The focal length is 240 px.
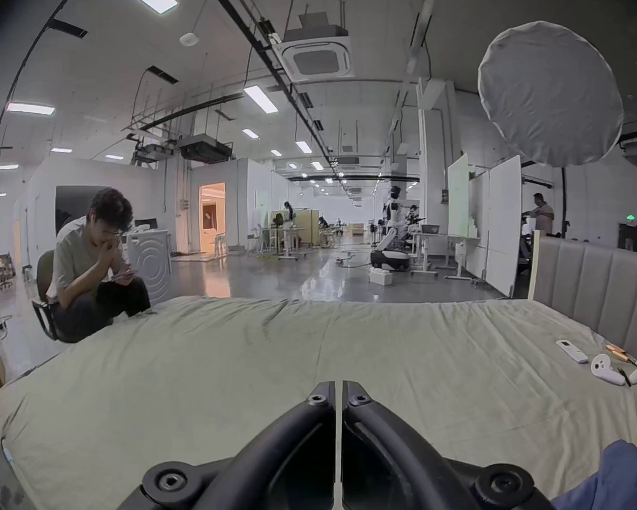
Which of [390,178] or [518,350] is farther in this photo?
[390,178]

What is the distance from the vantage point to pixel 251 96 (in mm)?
3906

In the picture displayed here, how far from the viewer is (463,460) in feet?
0.756

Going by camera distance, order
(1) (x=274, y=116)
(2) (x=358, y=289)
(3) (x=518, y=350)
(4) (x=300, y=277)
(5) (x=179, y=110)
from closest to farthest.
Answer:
(3) (x=518, y=350), (2) (x=358, y=289), (4) (x=300, y=277), (5) (x=179, y=110), (1) (x=274, y=116)

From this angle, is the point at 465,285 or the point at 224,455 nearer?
the point at 224,455

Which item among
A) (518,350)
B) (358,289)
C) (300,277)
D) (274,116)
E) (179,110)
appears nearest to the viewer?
(518,350)

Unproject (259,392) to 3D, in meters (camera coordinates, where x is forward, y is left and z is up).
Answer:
(0.448, 0.133, -0.292)

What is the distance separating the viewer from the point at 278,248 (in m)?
6.357

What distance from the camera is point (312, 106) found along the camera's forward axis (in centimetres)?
653.7

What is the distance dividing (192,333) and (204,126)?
7.558 metres

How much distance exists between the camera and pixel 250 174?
23.072 ft

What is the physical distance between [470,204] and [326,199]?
4615 millimetres

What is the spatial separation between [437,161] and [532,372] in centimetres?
614.2

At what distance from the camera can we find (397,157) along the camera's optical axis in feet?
22.940

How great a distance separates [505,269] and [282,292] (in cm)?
298.9

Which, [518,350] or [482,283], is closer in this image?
[518,350]

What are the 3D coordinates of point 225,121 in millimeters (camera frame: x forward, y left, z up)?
(6500, 2942, 4222)

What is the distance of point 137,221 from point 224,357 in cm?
724.0

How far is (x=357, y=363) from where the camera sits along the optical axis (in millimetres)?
563

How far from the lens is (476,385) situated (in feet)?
1.348

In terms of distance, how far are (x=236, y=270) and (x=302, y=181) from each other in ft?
13.613

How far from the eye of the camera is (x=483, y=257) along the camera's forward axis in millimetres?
3151

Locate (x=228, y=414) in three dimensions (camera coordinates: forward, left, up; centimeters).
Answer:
(37.4, 18.3, -30.2)
